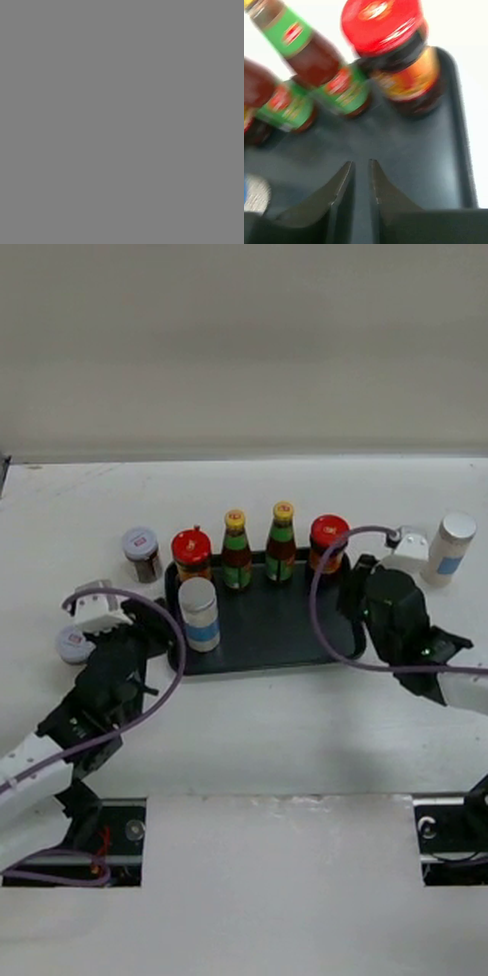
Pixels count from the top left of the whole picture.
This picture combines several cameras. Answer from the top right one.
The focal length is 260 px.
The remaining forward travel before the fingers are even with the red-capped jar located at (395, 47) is 7.7 cm.
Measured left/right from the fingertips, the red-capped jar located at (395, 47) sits 2.3 cm right.
